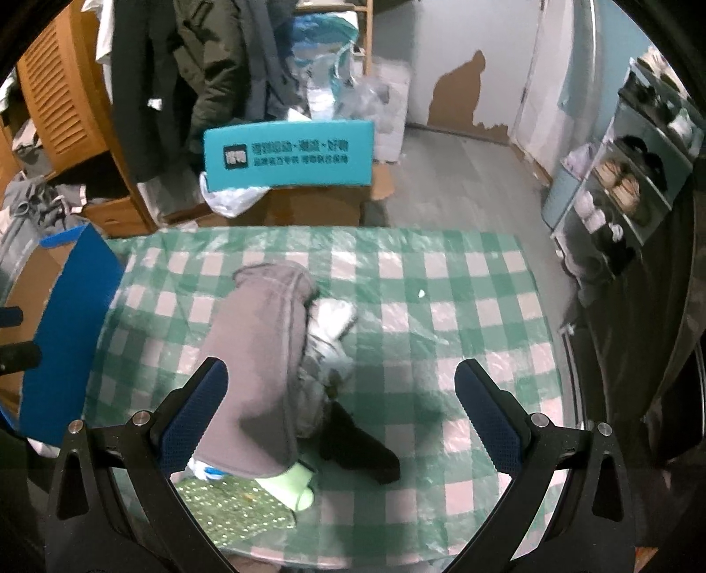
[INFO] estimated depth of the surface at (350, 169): 500 millimetres
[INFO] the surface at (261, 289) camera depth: 255 millimetres
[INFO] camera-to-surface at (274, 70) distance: 372 millimetres
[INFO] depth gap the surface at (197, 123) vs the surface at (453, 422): 175 millimetres
